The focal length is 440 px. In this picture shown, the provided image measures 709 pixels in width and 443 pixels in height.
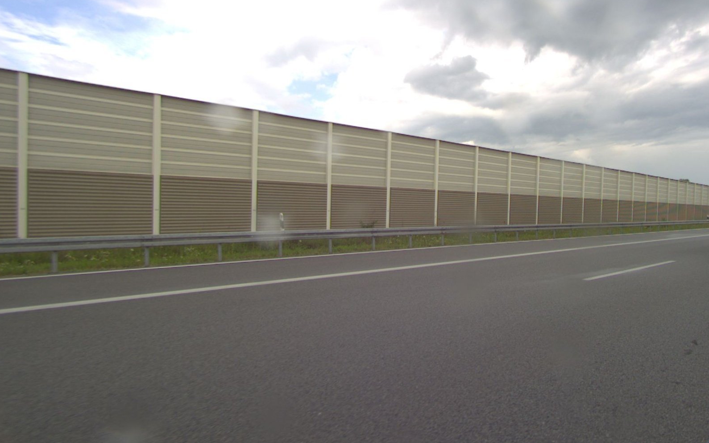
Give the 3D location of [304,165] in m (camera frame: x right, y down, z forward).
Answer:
(-2.37, -2.62, 21.53)

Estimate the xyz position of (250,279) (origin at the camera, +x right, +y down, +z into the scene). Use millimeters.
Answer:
(-2162, 1157, 9412)

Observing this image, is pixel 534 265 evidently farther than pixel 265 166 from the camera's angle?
No

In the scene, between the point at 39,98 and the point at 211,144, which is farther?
the point at 211,144

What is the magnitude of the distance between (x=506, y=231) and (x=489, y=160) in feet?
29.0

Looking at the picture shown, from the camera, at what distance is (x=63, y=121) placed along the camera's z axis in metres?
15.7

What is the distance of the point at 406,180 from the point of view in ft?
84.1

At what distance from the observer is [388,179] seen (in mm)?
24624

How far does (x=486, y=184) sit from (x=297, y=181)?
1509cm

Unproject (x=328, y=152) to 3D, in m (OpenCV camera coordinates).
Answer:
(-1.29, -3.34, 22.17)

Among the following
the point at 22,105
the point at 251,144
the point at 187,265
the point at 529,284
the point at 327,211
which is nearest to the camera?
the point at 529,284

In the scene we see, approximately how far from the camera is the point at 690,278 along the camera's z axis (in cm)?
946

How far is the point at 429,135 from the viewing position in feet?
86.7

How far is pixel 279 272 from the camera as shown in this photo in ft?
34.2

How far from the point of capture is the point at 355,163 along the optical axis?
23.3 metres

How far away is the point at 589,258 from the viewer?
1311cm

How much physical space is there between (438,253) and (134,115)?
40.3 feet

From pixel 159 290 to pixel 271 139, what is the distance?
13.1 meters

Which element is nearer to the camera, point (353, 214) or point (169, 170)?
point (169, 170)

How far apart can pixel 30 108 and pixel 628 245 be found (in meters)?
22.8

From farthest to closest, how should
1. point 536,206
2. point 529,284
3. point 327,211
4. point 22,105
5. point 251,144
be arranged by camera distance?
point 536,206
point 327,211
point 251,144
point 22,105
point 529,284

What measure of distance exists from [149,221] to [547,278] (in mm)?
14439

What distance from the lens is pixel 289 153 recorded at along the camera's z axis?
20966 mm
